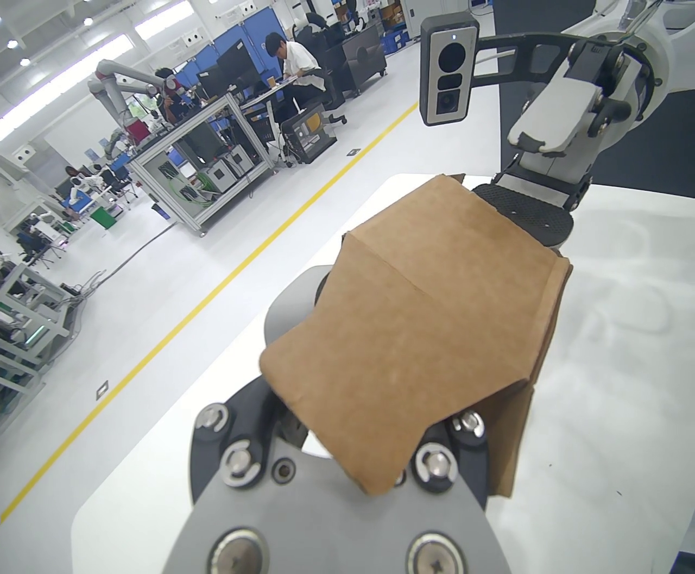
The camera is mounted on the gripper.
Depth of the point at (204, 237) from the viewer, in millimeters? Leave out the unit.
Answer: 2660
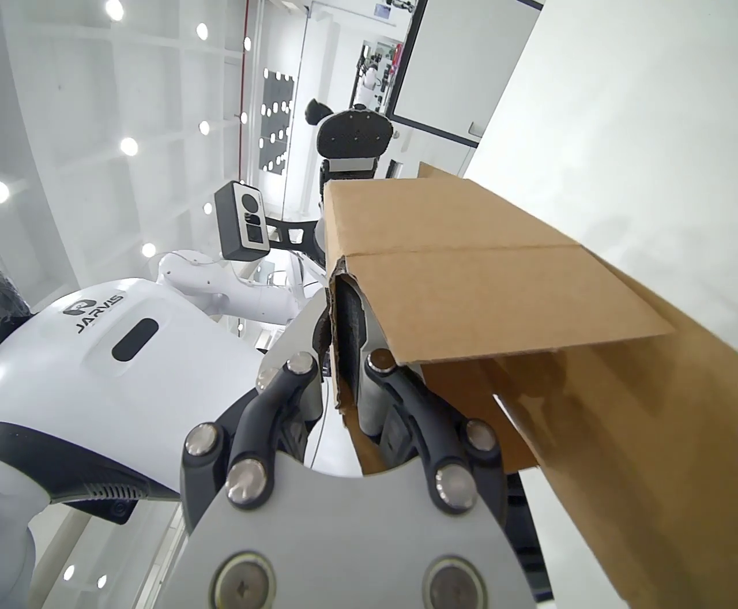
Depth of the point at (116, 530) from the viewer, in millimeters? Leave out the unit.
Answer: 3208
